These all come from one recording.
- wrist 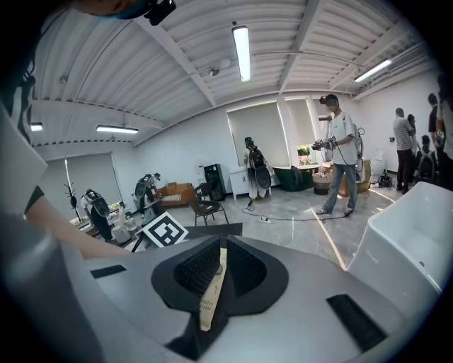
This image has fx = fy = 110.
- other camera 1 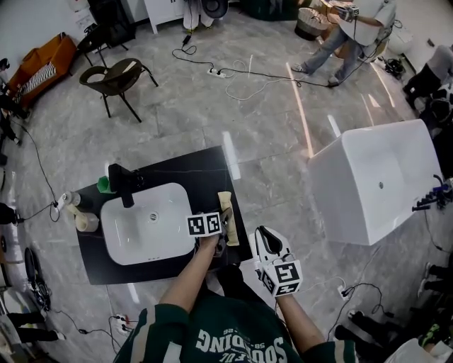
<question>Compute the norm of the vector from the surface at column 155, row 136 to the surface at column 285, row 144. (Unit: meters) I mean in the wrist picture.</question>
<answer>4.29 meters.</answer>
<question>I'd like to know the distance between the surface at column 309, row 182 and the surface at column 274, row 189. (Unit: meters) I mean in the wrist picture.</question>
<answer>0.91 meters.</answer>
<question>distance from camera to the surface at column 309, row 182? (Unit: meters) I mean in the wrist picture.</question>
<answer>2.21 meters.</answer>
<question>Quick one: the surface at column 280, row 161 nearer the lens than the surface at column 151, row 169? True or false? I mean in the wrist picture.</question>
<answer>True.</answer>
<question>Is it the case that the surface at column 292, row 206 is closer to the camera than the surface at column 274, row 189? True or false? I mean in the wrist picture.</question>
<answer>True.</answer>
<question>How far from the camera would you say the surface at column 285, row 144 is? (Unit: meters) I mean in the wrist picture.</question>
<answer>2.75 meters.</answer>
